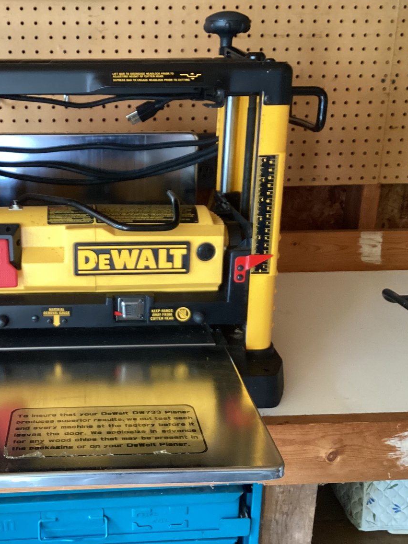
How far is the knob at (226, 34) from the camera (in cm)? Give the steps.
Endpoints: (203, 26), (250, 26)
Real span ≈ 6.0 cm
Span in the image = 250 − 203 = 47 px
Focal length ≈ 650 px
Distance from the camera = focal length × real span ÷ span in the image = 650 × 6.0 ÷ 47 = 83.0 cm
